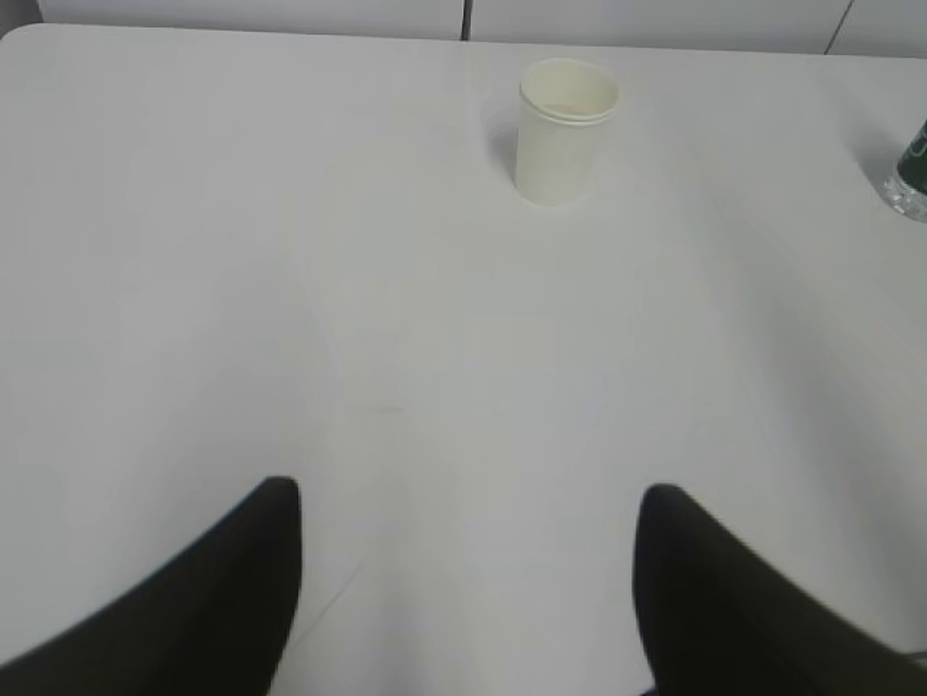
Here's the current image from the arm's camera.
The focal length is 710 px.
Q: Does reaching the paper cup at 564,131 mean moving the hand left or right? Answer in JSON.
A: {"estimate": "right"}
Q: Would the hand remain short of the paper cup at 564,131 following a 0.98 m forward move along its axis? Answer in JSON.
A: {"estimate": false}
